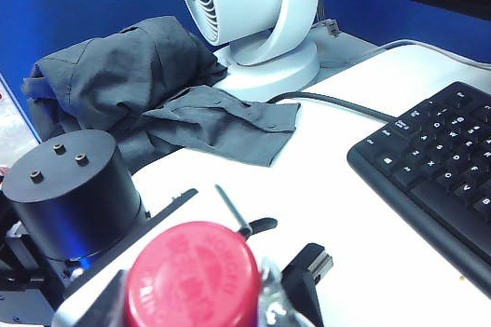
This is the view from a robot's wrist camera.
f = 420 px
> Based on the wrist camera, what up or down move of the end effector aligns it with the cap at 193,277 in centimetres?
Up: 0.5 cm
